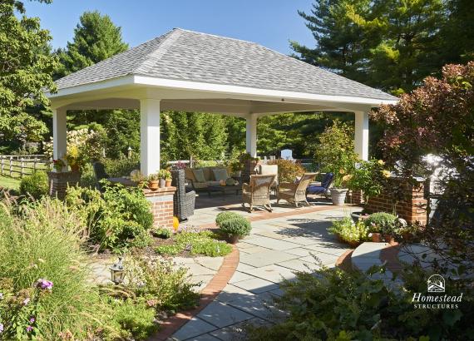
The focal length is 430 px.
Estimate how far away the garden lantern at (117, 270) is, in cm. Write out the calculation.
Edges: (118, 257), (120, 283)
Physical size ≈ 26.5 cm
Size in pixels = √((120 − 118)² + (283 − 257)²) = 26 px
Depth = focal length × physical size / size in pixels = 430 × 26.5 / 26 = 438.3 cm
